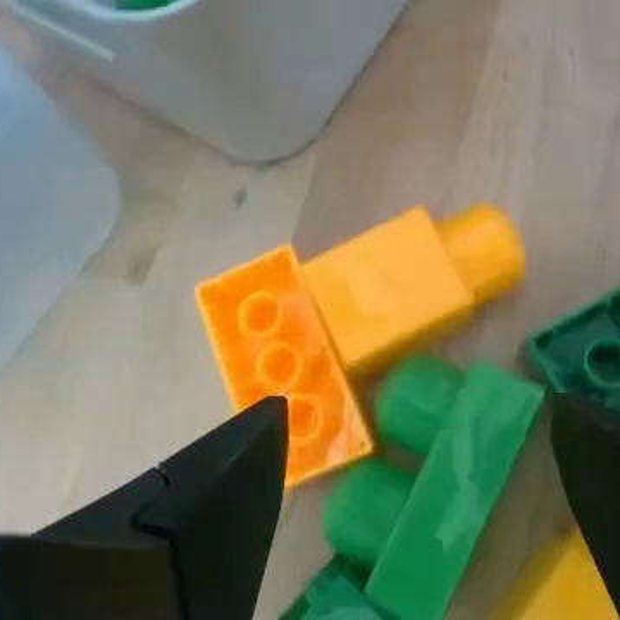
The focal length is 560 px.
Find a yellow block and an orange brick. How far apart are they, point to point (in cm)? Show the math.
Yellow block: pixel (412, 283), depth ≈ 15.0 cm
Orange brick: pixel (286, 374), depth ≈ 15.9 cm
Gap in the image plane ≈ 4.3 cm
Depth gap = 15.9 - 15.0 = 0.9 cm
Straight-line distance = √(gap in the image plane² + depth gap²) = √(4.3² + 0.9²) = 4.4 cm
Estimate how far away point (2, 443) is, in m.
0.192
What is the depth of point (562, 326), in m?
0.148
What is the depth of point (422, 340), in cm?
15.6
